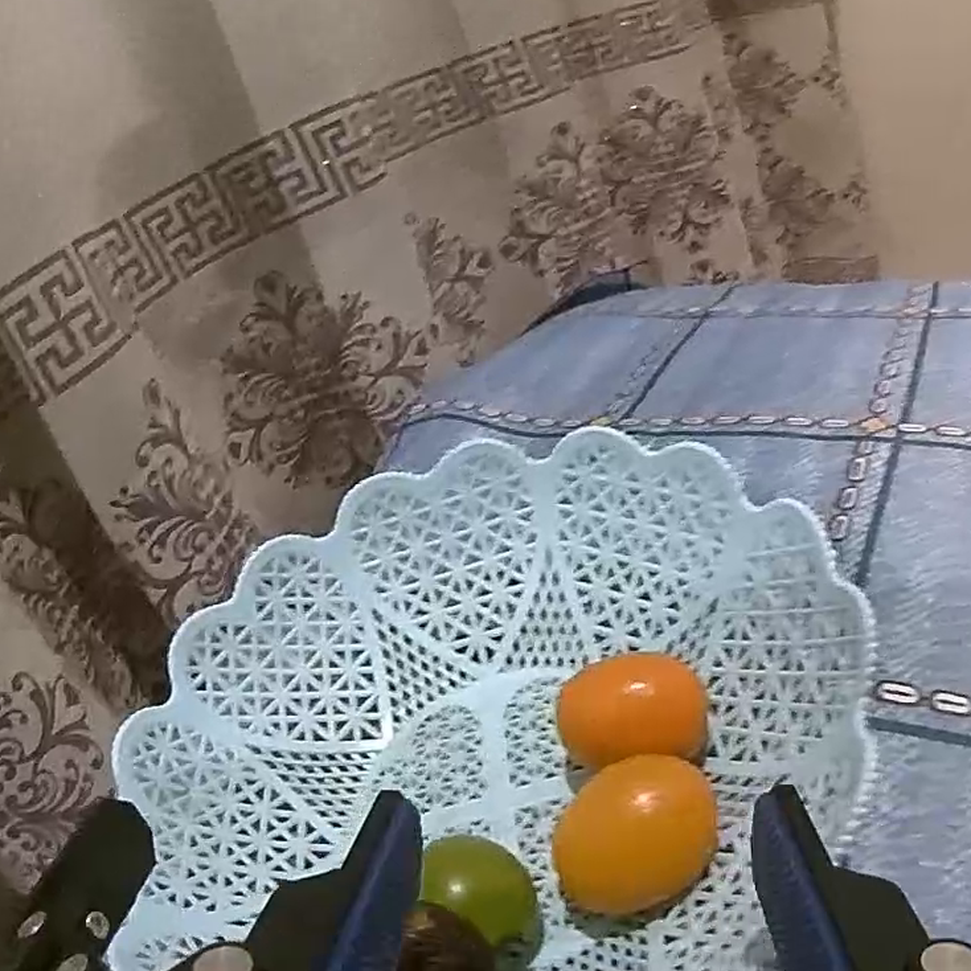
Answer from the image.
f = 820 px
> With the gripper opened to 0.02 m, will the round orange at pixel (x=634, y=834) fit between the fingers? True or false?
false
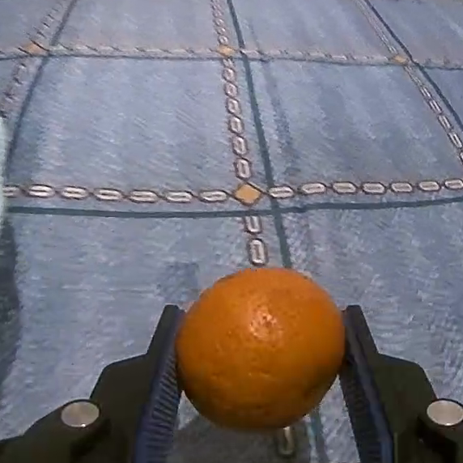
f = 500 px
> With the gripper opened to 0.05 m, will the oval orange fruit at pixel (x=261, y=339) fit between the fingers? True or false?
true
